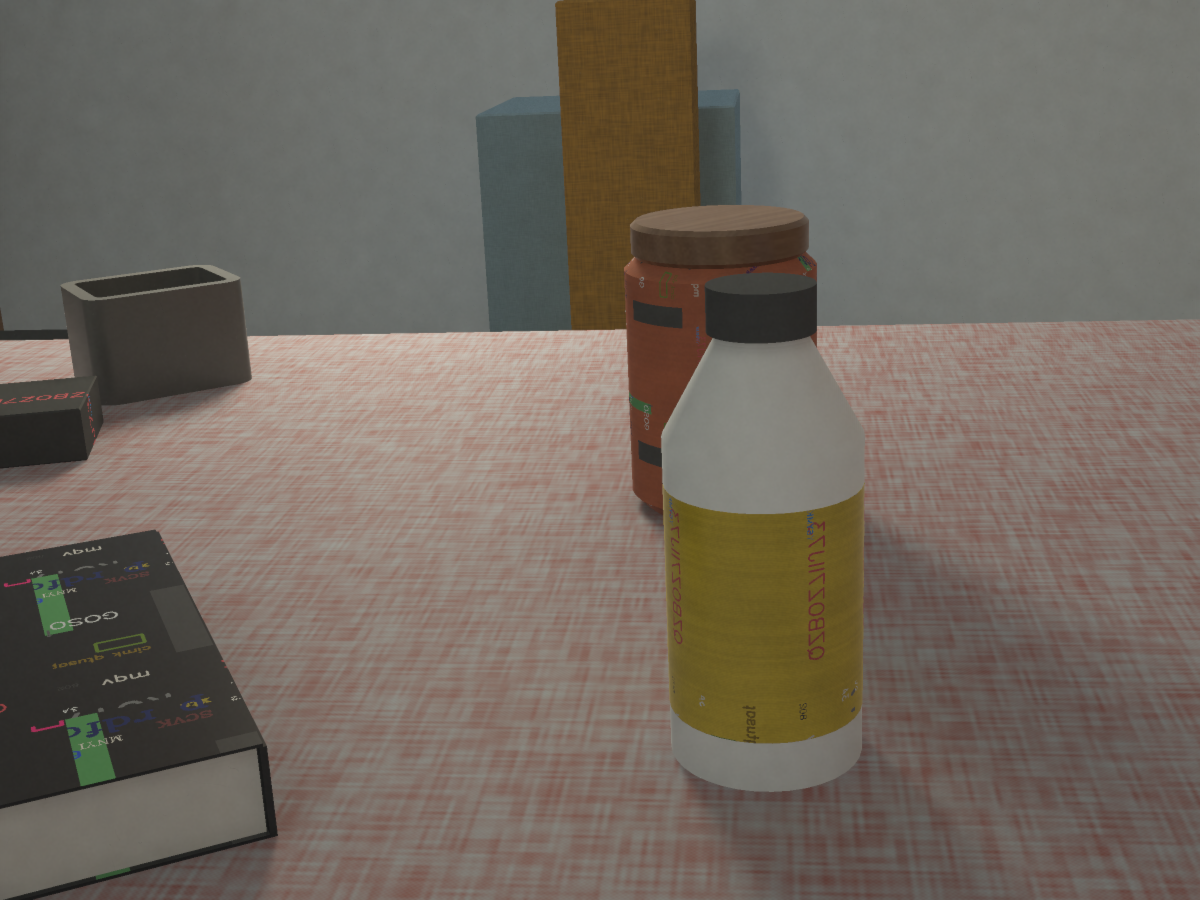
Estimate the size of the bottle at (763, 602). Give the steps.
Actual size ≈ 14.3 cm
Endpoints: (763, 273), (763, 791)
Apparent size = 791 - 273 = 518 px
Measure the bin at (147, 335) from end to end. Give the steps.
Actual size ≈ 10.0 cm
Endpoints: (70, 346), (245, 323)
Apparent size = √((245 - 70)² + (346 - 323)²) = 177 px
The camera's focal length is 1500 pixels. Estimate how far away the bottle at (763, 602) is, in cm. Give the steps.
Depth = focal length × actual size / apparent size = 1500 × 14.3 / 518 = 41.4 cm
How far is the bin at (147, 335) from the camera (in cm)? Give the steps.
Depth = focal length × actual size / apparent size = 1500 × 10.0 / 177 = 84.7 cm
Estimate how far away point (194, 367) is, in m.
0.867
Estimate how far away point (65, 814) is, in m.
0.382
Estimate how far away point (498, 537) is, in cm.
61.9
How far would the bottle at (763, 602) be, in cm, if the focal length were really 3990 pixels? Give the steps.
Depth = focal length × actual size / apparent size = 3990 × 14.3 / 518 = 110.1 cm
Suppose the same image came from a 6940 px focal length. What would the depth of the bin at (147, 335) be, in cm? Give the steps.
Depth = focal length × actual size / apparent size = 6940 × 10.0 / 177 = 392.1 cm
